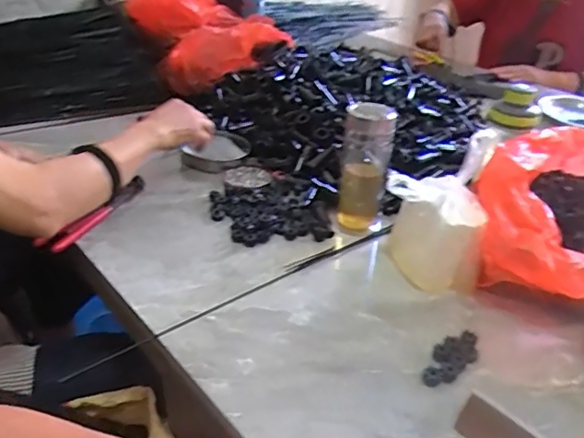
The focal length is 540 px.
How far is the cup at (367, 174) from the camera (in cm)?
73.2
